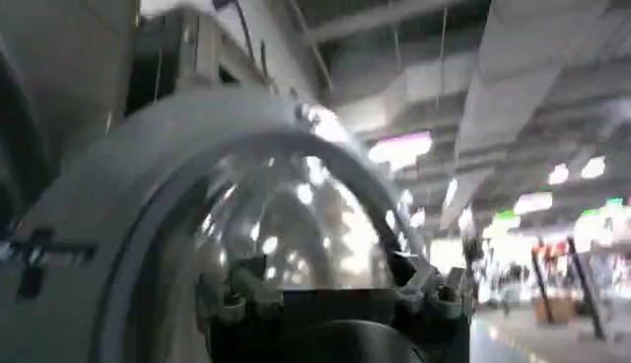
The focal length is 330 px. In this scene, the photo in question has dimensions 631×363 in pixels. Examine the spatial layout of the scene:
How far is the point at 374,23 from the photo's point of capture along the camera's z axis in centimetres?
412.0

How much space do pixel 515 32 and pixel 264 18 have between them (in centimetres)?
308.0

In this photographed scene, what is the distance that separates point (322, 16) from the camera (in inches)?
163.17

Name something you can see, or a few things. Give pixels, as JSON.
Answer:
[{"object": "door", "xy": [148, 198]}]

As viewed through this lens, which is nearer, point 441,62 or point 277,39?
point 277,39

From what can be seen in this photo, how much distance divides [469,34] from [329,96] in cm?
226.2

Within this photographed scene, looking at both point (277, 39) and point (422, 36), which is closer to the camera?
point (277, 39)

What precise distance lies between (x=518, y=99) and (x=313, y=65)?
3.420m

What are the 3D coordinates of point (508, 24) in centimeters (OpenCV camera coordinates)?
(231.2, -194.6, 388.8)

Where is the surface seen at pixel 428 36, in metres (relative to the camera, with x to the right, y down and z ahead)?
(1.692, -2.262, 4.894)

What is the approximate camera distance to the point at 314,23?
13.649 ft

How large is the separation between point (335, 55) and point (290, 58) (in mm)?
1739

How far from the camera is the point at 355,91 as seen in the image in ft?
17.018

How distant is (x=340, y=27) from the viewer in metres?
4.122

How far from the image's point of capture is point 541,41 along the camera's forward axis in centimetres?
415.4

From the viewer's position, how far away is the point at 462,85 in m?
5.506

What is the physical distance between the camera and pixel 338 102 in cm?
522.2
